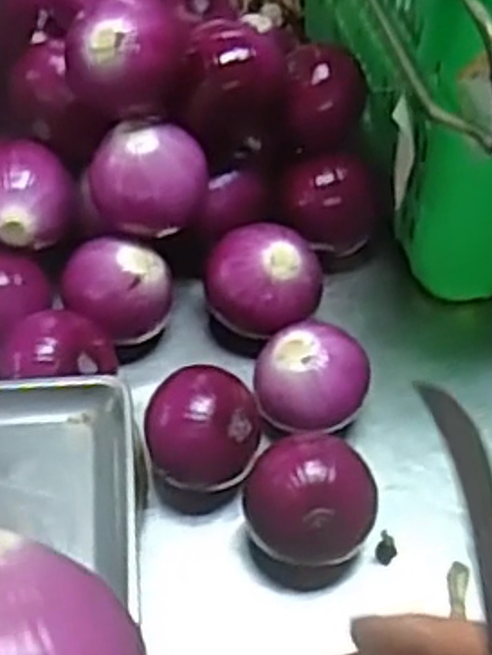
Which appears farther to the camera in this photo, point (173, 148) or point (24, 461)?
point (173, 148)

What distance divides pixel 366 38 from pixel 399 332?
213 mm

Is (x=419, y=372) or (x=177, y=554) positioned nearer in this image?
(x=177, y=554)

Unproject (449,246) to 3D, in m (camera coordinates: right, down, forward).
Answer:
(0.141, -0.056, 0.703)

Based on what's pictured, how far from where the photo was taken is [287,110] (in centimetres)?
73.9

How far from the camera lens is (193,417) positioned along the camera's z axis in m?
0.63

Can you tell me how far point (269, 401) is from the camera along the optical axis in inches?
26.07

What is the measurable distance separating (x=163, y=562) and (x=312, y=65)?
0.36 m

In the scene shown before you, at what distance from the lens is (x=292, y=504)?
595 mm

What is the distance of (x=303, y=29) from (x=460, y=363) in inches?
13.81

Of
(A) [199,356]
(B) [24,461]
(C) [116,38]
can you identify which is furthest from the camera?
(A) [199,356]

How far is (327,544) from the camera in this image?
1.937ft

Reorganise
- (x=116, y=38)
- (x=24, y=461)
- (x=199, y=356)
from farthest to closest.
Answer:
(x=199, y=356)
(x=116, y=38)
(x=24, y=461)

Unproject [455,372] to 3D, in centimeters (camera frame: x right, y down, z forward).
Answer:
(15.2, 3.3, 73.3)

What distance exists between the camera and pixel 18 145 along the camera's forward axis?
0.69 metres

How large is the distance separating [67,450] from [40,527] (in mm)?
50

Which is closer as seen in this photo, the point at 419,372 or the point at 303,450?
the point at 303,450

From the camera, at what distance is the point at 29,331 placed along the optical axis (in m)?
0.65

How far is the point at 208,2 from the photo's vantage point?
0.77 metres

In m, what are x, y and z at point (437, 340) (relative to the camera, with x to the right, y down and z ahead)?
(0.141, 0.010, 0.746)

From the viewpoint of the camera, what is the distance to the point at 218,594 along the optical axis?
2.075 feet

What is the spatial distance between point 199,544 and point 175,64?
0.31 metres

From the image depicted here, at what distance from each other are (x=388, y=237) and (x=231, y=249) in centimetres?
13.6
